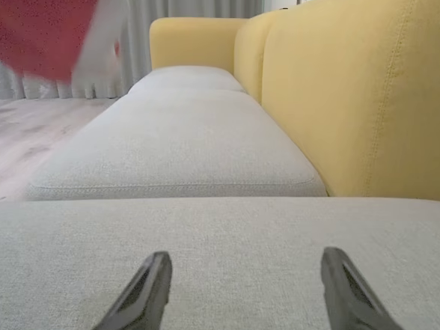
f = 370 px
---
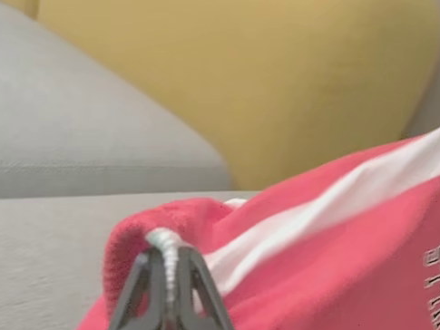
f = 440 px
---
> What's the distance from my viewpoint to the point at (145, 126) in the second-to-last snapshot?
~91.3 cm
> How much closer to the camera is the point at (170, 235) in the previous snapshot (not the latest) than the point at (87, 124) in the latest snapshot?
22.9 cm
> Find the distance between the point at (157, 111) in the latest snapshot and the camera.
~81.6 cm
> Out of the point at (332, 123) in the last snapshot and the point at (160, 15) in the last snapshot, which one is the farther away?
the point at (160, 15) in the last snapshot
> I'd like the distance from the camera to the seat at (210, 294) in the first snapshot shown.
~27.6 cm
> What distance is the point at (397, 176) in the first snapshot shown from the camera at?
~60.8 cm
